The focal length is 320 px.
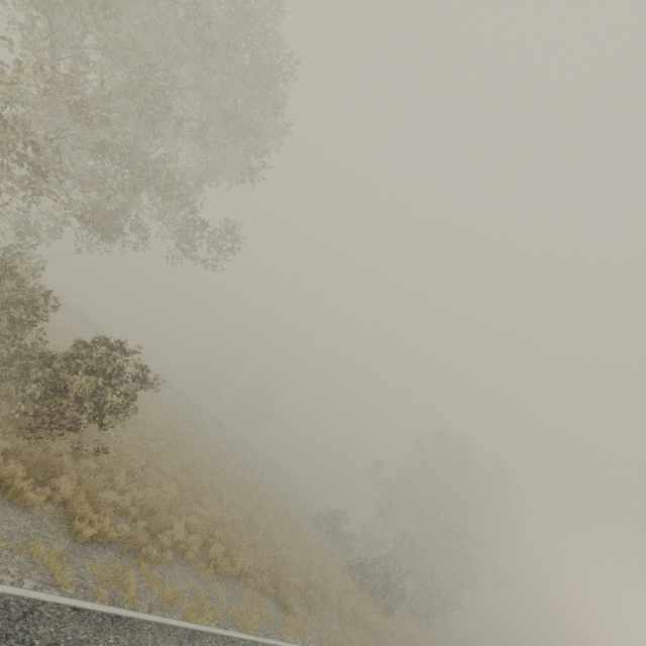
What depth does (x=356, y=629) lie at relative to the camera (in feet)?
52.0

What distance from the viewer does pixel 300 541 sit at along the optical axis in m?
22.3

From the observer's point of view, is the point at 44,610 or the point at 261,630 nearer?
the point at 44,610

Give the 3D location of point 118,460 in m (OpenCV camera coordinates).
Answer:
(-7.52, 5.07, 11.88)

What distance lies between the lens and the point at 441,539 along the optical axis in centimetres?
3152

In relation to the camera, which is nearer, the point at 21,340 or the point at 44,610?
the point at 44,610

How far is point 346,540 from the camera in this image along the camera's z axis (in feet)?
108

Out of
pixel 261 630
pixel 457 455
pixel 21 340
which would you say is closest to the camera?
pixel 261 630

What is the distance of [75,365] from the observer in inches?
392

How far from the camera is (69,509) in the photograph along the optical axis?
25.2 ft

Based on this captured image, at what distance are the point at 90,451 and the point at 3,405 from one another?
284 centimetres

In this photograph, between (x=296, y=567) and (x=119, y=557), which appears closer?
(x=119, y=557)

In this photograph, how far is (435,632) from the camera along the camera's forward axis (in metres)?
30.2

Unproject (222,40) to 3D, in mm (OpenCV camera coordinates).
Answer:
(-3780, -10618, 12156)

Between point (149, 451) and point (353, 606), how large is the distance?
1402cm

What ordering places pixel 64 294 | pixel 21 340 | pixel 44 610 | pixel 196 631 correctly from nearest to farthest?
pixel 44 610, pixel 196 631, pixel 21 340, pixel 64 294

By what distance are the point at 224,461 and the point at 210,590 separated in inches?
715

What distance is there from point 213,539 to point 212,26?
1967cm

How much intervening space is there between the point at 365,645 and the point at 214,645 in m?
11.7
